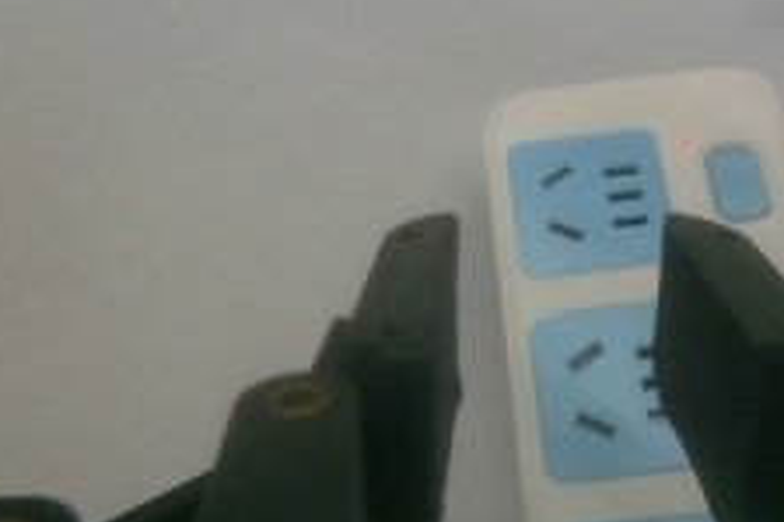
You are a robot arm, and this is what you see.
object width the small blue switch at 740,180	1.3 centimeters.
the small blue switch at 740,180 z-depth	16.8 centimeters.
